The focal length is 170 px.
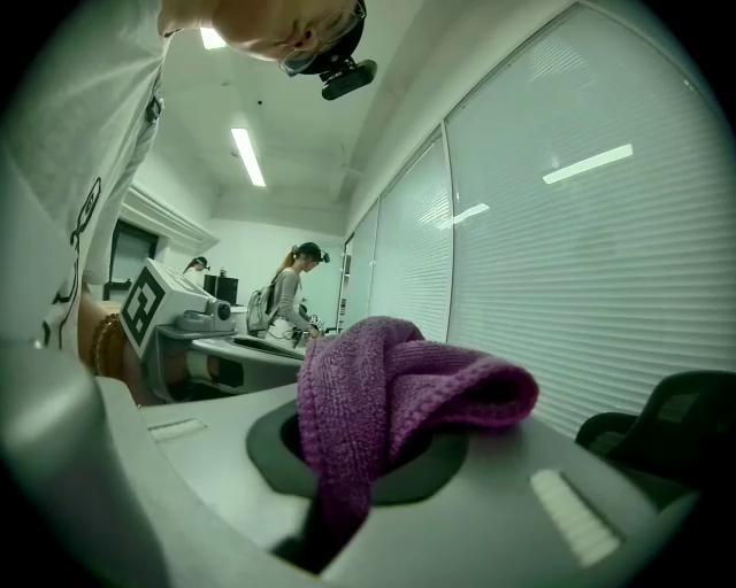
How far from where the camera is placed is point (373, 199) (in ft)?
7.51

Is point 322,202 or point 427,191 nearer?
point 427,191

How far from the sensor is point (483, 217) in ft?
2.16

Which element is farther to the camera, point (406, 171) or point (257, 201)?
point (257, 201)

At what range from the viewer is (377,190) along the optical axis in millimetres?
2127

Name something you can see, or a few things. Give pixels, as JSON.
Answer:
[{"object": "cloth", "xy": [391, 391]}, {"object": "chair", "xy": [673, 419]}]

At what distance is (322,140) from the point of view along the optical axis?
2422 millimetres

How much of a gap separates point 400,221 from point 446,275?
0.82 m

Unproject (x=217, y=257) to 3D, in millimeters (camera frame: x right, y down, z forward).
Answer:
(-3754, -765, 3622)

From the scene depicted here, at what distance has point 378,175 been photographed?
215.3 centimetres

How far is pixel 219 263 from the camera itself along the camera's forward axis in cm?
362.7

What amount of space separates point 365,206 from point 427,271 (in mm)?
2060

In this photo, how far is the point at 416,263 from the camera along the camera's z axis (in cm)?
114.5

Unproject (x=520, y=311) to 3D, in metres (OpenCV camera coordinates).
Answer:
(0.534, 0.083, 0.475)

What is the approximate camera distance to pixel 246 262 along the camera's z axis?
150.19 inches

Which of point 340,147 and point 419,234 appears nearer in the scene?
point 419,234

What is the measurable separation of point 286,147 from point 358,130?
138.8 centimetres

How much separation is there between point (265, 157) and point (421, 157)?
10.784 feet
